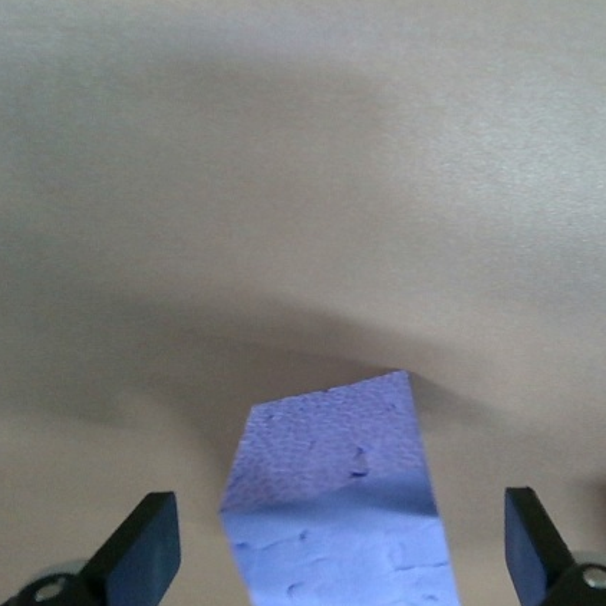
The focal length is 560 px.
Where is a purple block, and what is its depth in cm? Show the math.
Location: (329, 517)
Endpoints: (233, 545), (433, 499)
Apparent span = √((433 - 233)² + (545 - 499)²) = 205 px
Actual span ≈ 5.7 cm
Distance = focal length · actual span / apparent span = 560 · 5.7 / 205 = 15.6 cm
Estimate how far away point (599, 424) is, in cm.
21.9
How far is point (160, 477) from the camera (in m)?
0.214
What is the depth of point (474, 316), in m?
0.203
